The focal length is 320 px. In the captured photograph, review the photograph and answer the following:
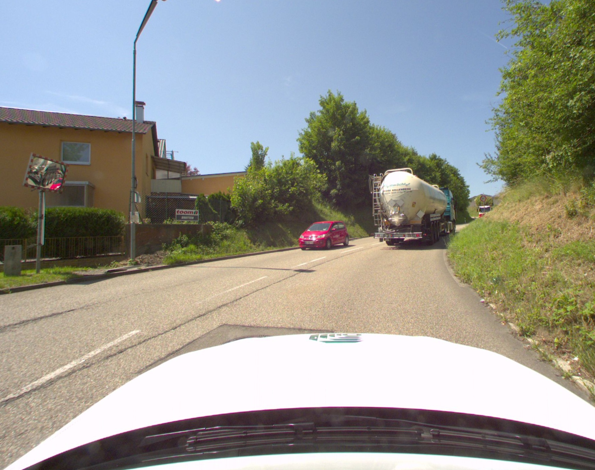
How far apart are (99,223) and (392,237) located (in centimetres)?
1189

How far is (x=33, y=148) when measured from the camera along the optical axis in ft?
58.9

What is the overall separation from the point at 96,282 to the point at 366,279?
7246mm

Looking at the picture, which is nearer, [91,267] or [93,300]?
[93,300]

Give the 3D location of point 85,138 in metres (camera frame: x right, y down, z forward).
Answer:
(-11.45, -5.28, 18.64)

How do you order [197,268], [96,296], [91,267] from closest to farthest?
[96,296]
[197,268]
[91,267]

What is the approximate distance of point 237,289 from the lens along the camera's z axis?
784 centimetres

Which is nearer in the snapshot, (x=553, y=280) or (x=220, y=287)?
(x=553, y=280)

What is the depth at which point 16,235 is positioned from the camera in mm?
11348

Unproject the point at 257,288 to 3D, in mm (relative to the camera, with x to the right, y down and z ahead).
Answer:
(-911, 1240, 7936)

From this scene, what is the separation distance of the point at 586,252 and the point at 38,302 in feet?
32.5

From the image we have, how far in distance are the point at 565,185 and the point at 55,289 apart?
1282 cm

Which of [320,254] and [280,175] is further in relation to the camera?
[280,175]

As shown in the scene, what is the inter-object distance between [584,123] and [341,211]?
25.7 metres

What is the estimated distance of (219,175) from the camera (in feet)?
93.4

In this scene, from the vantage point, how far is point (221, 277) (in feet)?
32.0

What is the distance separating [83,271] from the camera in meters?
10.8

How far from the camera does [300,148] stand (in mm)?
33551

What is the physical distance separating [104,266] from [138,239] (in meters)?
1.44

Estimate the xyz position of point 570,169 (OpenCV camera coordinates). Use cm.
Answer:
(700, -164, 743)

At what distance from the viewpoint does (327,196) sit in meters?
32.0

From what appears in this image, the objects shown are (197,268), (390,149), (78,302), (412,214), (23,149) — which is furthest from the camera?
(390,149)

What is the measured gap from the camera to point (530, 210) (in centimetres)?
875
